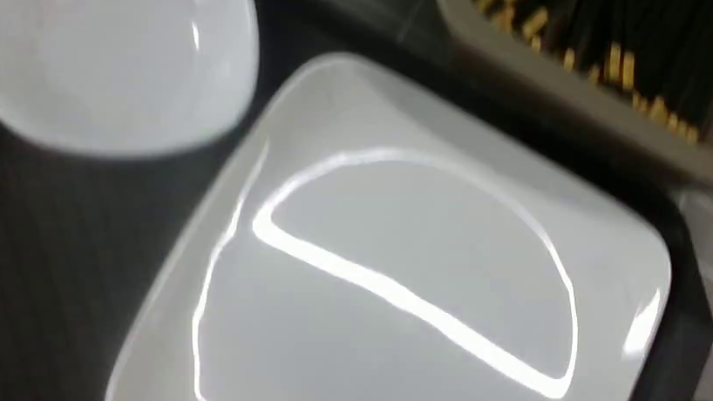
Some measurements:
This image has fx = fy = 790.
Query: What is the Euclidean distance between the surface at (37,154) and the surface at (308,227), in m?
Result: About 0.13 metres apart.
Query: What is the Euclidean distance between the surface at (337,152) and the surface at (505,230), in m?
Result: About 0.10 metres apart.
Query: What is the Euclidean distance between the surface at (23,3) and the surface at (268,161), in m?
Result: About 0.13 metres apart.
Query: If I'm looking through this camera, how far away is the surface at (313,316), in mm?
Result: It's 390 millimetres away.
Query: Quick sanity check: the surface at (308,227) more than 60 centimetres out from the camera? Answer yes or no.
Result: no
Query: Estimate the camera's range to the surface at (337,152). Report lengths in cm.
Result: I'd estimate 41 centimetres.
